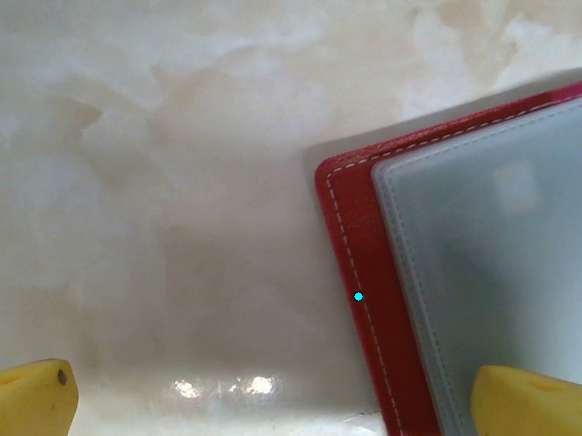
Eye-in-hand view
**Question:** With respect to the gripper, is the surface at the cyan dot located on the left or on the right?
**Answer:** right

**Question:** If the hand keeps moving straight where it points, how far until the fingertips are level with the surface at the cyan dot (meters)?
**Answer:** ~0.016 metres

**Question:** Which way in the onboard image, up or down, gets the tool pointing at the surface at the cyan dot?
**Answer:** up

